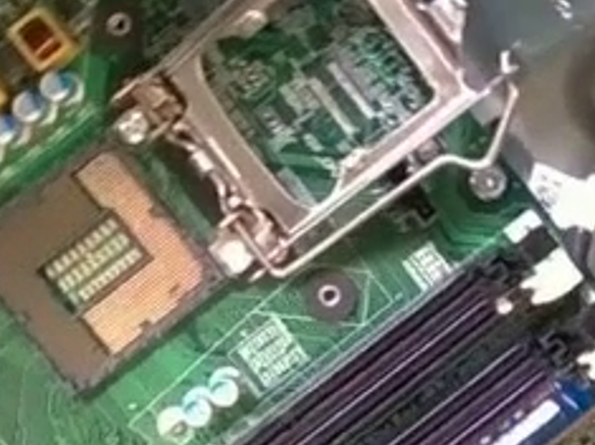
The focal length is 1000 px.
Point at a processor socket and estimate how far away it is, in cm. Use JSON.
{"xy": [97, 259], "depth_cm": 22.1}
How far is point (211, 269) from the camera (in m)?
0.22
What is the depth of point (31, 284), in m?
0.22
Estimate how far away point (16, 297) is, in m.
0.22
